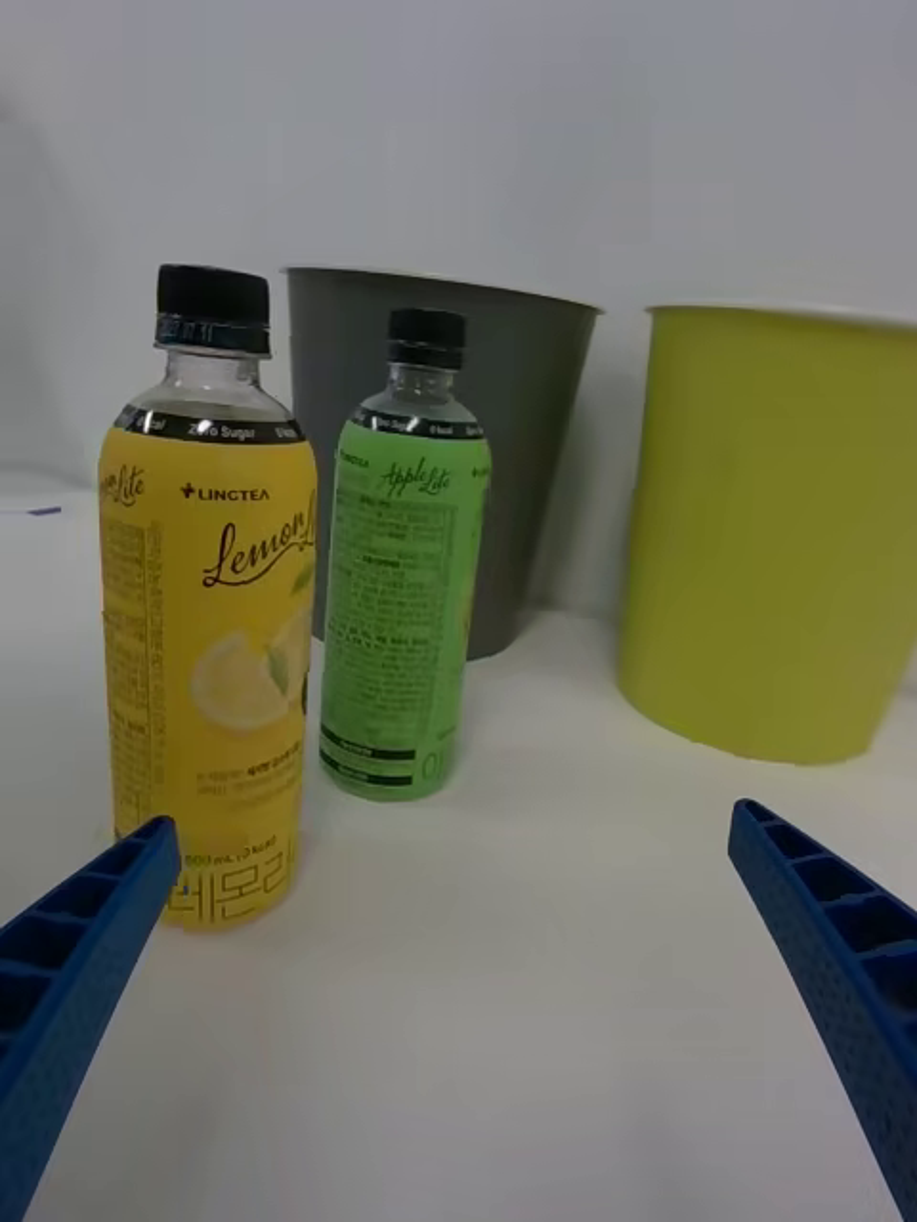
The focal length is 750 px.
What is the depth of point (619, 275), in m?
0.517
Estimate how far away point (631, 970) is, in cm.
25.9
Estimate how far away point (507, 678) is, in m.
0.480
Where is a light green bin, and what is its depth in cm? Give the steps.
Location: (774, 545)
Endpoints: (756, 759), (797, 314)
Span in pixels = sqrt((797 - 756)^2 + (759 - 314)^2) = 447 px
Actual span: about 23.0 cm
Distance = focal length * actual span / span in pixels = 750 * 23.0 / 447 = 38.6 cm
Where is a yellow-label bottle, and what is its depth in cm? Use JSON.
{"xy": [209, 611], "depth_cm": 21.1}
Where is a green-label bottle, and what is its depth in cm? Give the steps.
Location: (400, 564)
Endpoints: (382, 801), (427, 309)
Span in pixels = sqrt((427 - 382)^2 + (801 - 309)^2) = 494 px
Actual span: about 20.6 cm
Distance = focal length * actual span / span in pixels = 750 * 20.6 / 494 = 31.3 cm
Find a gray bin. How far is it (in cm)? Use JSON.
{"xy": [505, 461], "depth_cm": 44.2}
